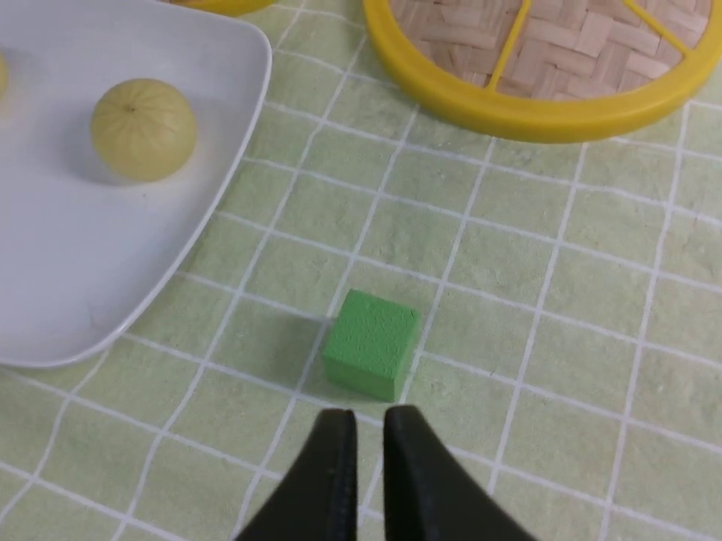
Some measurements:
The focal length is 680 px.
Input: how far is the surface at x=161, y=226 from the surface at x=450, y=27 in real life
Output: 0.201 metres.
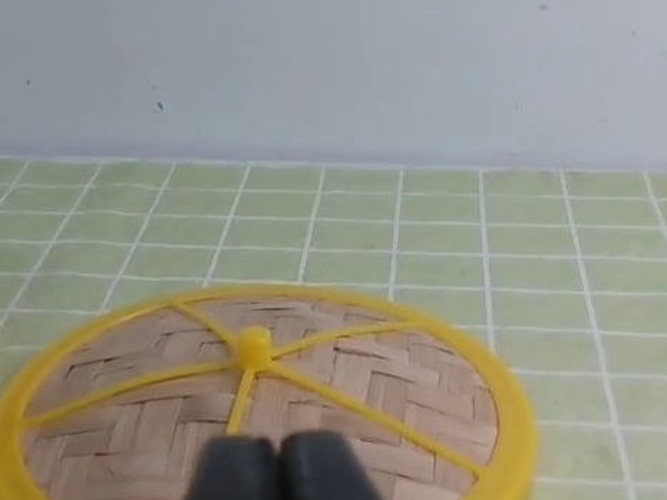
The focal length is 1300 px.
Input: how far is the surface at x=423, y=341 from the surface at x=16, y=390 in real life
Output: 0.176 metres.
